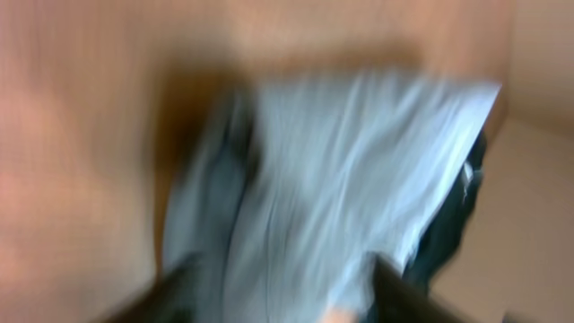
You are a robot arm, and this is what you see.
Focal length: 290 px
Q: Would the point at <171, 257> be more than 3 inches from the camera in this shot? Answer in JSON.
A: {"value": true}
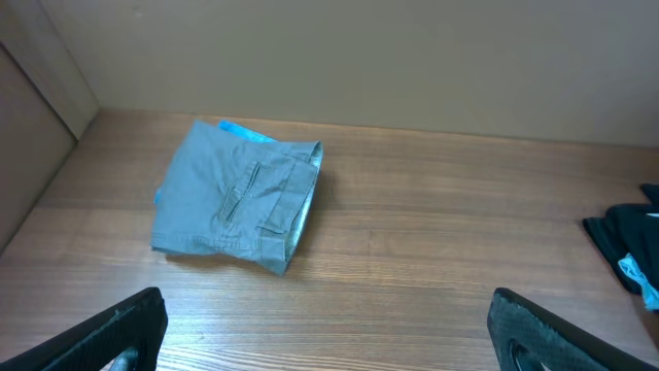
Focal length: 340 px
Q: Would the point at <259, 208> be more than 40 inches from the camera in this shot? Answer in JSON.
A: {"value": false}
